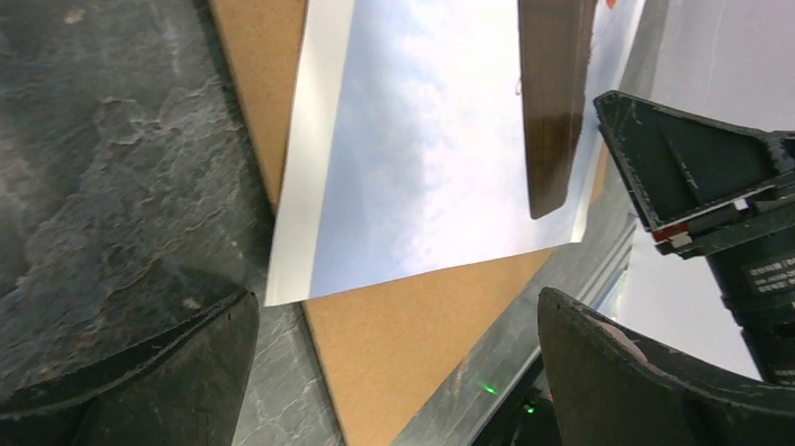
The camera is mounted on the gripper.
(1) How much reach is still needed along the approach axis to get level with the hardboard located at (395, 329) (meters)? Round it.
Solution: 0.03 m
